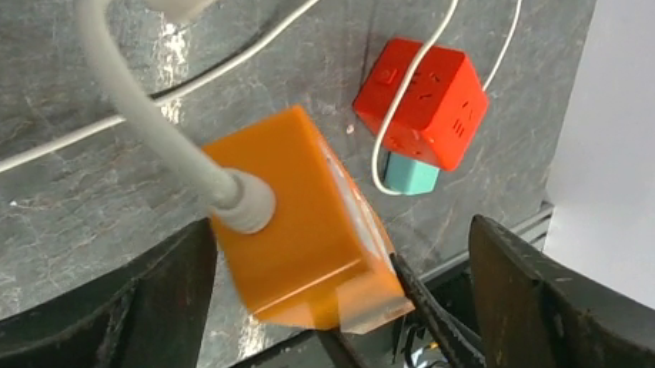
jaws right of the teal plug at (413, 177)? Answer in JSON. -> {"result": false}
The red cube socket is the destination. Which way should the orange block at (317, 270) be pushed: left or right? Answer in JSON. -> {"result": "right"}
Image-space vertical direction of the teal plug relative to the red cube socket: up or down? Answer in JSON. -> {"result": "down"}
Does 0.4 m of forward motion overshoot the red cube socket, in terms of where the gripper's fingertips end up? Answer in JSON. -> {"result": true}
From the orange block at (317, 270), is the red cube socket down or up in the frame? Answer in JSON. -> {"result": "up"}
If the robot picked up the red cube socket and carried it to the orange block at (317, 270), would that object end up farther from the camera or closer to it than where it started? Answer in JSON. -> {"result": "closer"}
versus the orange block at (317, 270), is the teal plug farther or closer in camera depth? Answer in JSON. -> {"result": "farther"}
